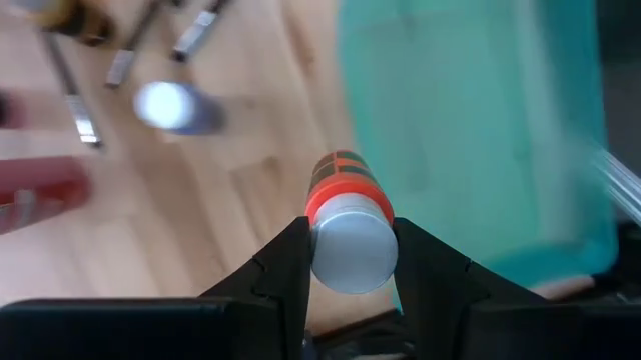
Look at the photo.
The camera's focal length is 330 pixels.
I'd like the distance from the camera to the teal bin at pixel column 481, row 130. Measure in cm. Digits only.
31

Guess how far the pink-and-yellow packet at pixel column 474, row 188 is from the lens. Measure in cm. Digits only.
pink-and-yellow packet not visible

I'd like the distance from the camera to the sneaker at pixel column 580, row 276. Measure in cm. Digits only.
not visible

